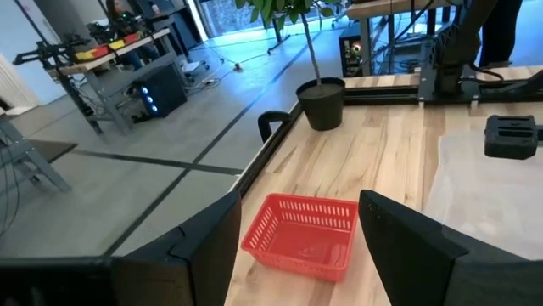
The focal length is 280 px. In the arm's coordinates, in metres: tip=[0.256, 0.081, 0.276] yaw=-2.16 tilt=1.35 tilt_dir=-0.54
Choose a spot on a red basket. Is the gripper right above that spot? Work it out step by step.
Red basket: at (299, 238)
Where the gripper would land: below the image
Offset right in the image ≈ -0.032 m
Offset up in the image ≈ 0.221 m
Image right, in the arm's axes = (cos(yaw), sin(yaw)) = (cos(-2.16), sin(-2.16)) = (-0.556, -0.831)
Image up, in the arm's axes = (-sin(yaw), cos(yaw)) = (0.831, -0.556)
Move = offset right × image right + offset up × image up = -0.032 × (-0.556, -0.831) + 0.221 × (0.831, -0.556) = (0.201, -0.096) m
Target = tip + move = (0.256, 0.081) + (0.201, -0.096) = (0.457, -0.015) m
Length of the move = √(0.201² + (-0.096)²) = 0.223 m
Lined up (within 0.02 m)? 0.223 ≥ 0.02, so no
